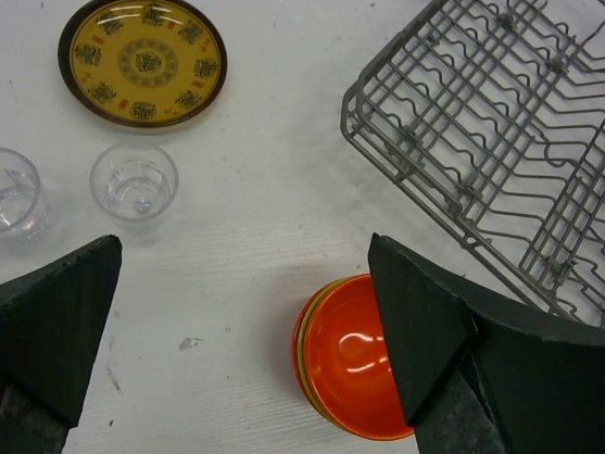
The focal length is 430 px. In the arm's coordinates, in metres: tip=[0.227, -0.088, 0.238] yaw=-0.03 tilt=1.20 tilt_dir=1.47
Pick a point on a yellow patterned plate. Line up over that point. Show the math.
Yellow patterned plate: pixel (140, 54)
Where the gripper would land: (201, 317)
Gap right in the image ≈ -0.072 m
Gap up in the image ≈ 0.238 m
Image right, in the arm's axes = (cos(yaw), sin(yaw)) = (cos(-0.03), sin(-0.03)) = (1.000, -0.030)
Image up, in the arm's axes = (-sin(yaw), cos(yaw)) = (0.030, 1.000)
Move = gap right · image right + gap up · image up = -0.072 · (1.000, -0.030) + 0.238 · (0.030, 1.000) = (-0.065, 0.240) m
New position = tip + move = (0.227, -0.088) + (-0.065, 0.240) = (0.162, 0.152) m
Length of the move = √((-0.065)² + 0.240²) = 0.249 m
Already lined up (within 0.02 m)? 0.249 ≥ 0.02, so no
